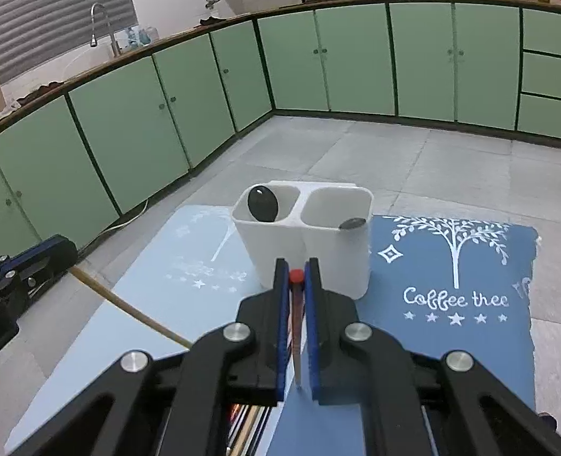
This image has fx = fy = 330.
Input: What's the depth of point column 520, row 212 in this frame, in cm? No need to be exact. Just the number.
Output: 106
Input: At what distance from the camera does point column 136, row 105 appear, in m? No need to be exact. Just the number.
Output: 1.41
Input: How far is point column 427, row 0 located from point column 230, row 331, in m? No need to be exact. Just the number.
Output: 1.80
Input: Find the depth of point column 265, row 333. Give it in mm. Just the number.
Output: 82
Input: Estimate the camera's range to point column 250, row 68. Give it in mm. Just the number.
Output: 1998
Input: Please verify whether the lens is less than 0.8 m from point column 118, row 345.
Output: Yes
